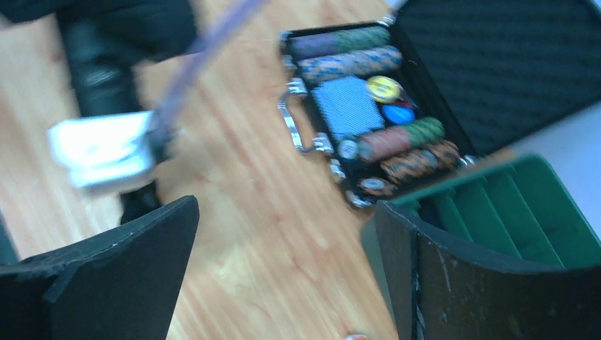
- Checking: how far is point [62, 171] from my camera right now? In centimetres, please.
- Depth: 36 cm.
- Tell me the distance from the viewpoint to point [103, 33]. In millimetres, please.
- The camera is 216 mm from point [103, 33].
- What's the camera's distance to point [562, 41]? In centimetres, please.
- Looks like 39 cm.
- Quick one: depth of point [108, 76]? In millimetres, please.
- Maybe 237 mm.
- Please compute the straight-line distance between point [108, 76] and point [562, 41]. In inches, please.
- ~21 in
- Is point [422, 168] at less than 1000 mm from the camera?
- yep
